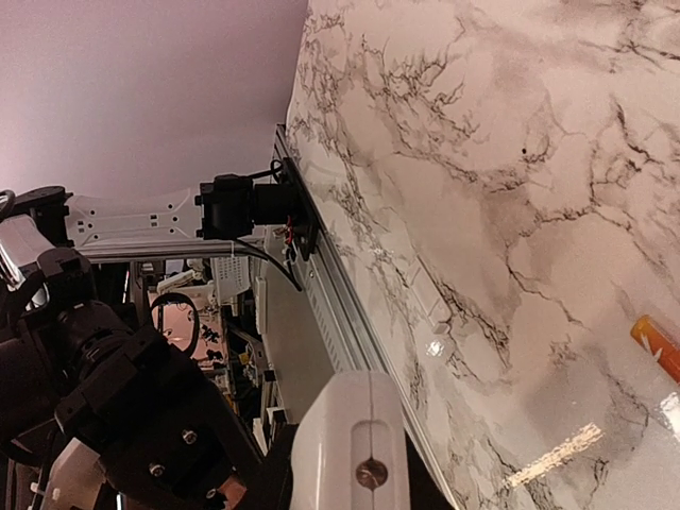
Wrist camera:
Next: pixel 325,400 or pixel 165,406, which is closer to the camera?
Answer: pixel 325,400
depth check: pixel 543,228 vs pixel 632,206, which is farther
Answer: pixel 543,228
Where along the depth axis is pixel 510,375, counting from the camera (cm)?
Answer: 17.5 cm
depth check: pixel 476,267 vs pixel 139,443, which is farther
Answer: pixel 476,267
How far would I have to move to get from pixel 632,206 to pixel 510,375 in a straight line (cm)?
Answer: 11.0 cm
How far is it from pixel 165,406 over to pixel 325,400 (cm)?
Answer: 10.8 cm
